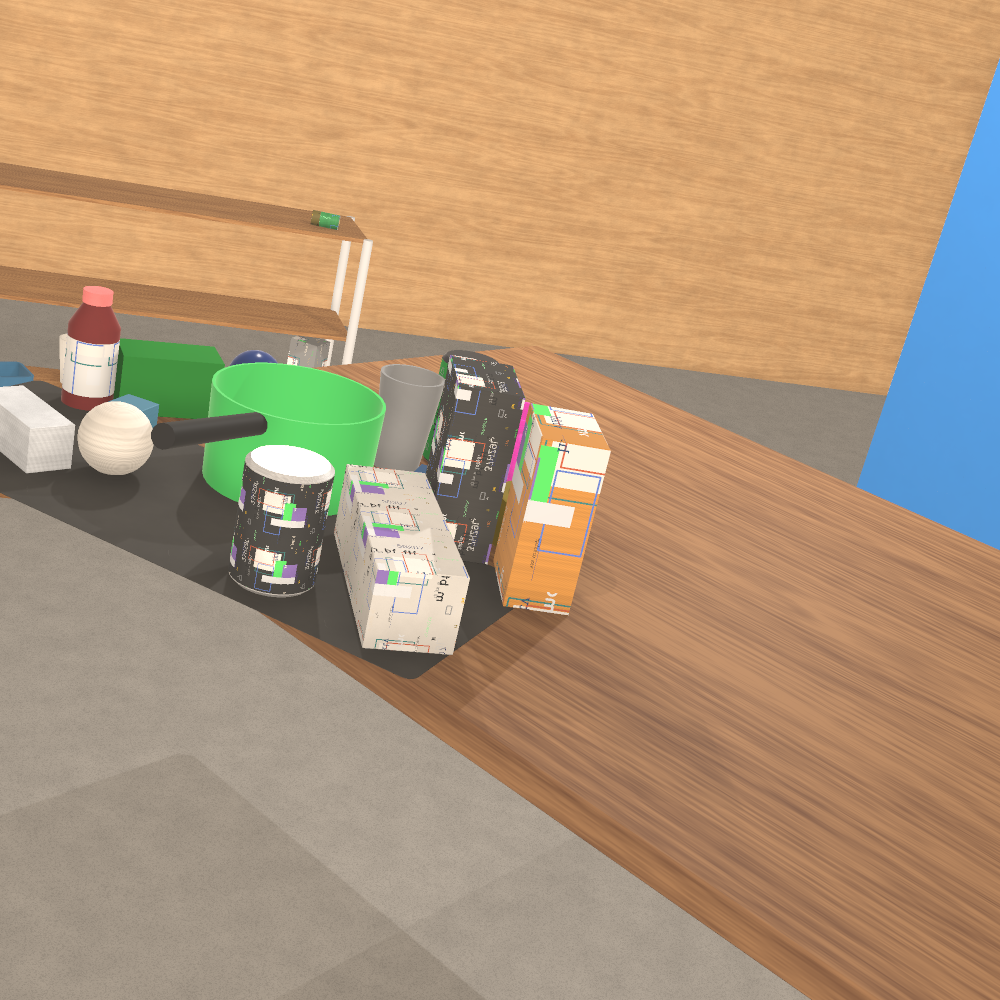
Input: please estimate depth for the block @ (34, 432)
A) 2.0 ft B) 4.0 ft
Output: B
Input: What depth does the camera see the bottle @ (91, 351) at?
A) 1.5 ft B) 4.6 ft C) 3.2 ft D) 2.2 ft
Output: B
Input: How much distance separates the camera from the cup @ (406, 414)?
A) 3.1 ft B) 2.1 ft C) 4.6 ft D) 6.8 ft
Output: C
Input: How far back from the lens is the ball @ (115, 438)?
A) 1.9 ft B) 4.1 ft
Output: B
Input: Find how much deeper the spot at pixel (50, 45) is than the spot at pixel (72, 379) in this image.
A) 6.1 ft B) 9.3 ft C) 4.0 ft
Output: B
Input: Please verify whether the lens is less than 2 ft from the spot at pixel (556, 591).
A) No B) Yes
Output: A
